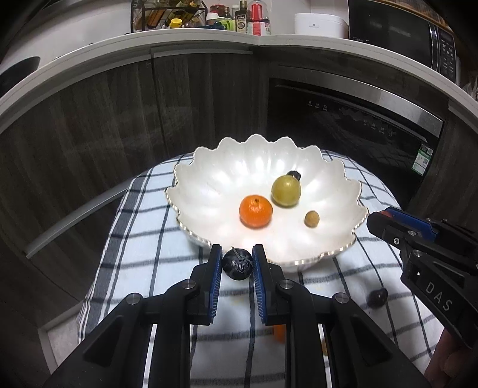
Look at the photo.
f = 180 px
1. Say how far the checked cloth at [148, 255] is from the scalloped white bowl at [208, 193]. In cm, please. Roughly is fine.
14 cm
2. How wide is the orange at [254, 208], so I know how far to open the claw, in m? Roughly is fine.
0.05 m
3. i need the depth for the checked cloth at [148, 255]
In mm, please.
227 mm
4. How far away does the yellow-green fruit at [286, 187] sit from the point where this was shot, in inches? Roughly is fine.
11 in
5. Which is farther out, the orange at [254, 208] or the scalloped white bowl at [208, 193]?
the scalloped white bowl
